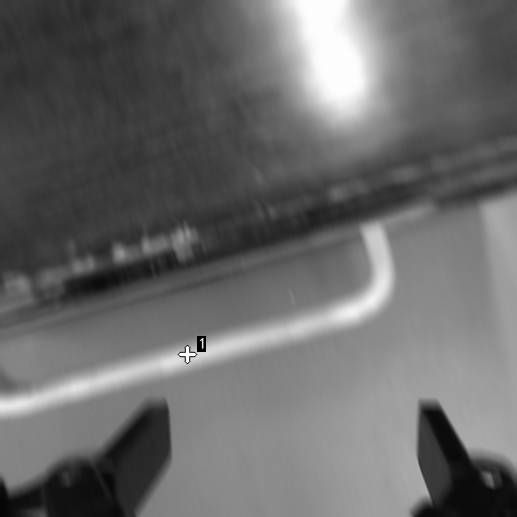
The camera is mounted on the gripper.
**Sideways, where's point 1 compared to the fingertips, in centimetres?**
3.9 cm to the left or so.

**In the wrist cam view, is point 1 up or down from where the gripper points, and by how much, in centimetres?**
Just 3.1 cm up.

